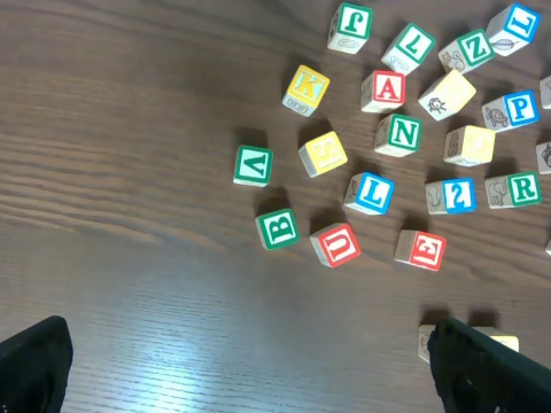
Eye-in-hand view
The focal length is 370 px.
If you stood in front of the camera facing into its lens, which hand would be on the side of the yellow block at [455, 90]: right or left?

Left

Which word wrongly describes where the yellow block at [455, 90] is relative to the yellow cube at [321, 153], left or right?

Left

